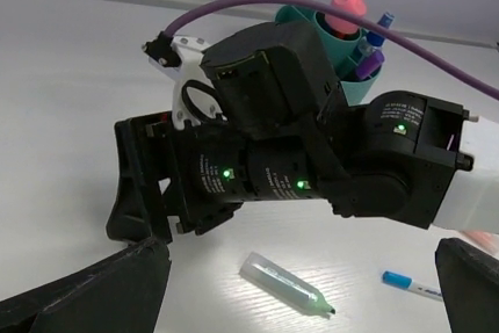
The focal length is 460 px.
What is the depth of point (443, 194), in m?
0.267
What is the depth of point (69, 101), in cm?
47.3
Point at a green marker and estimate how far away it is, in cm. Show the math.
Pixel: (262, 272)
Edges: (245, 262), (332, 314)
Apparent size = √((332 - 245)² + (314 - 262)²) = 101 px
Actual size ≈ 10.0 cm
Distance = focal length · actual size / apparent size = 460 · 10.0 / 101 = 45.5 cm
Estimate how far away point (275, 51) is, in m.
0.246
